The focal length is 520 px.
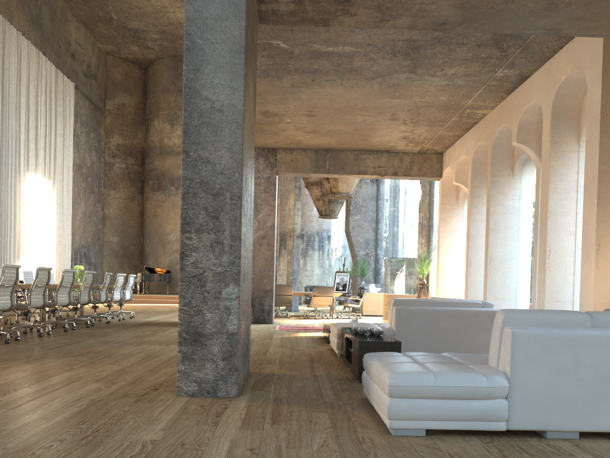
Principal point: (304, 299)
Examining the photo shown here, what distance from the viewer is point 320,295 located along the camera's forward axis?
13.7m

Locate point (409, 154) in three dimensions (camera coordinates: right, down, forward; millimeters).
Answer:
(2300, -3190, 11519)

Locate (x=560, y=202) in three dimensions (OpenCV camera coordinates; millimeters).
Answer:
(3287, -1253, 6742)

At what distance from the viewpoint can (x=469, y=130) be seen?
32.2 ft

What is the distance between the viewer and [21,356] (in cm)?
559

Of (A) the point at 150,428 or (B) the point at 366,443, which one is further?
(A) the point at 150,428

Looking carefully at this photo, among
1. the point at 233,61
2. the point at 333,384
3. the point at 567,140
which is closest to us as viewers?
the point at 233,61

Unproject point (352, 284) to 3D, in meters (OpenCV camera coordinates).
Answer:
(1.80, -0.60, 19.93)

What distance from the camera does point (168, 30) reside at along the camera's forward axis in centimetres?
2220

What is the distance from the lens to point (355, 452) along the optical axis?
2.60m

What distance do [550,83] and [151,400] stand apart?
6.31m

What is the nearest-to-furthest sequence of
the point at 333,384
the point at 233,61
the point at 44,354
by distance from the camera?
the point at 233,61 → the point at 333,384 → the point at 44,354

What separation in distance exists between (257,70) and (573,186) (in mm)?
4530

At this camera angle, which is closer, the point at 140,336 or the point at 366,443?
the point at 366,443

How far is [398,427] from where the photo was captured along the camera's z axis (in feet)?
9.58

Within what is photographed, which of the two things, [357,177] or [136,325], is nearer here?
[136,325]

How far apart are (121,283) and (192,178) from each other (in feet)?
27.1

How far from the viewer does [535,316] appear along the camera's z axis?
9.98ft

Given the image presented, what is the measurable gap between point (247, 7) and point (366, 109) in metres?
5.31

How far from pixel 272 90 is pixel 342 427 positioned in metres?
6.47

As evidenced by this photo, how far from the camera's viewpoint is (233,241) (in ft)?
12.5

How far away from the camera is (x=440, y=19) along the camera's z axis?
472 cm

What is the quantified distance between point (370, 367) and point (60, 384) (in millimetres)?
2482
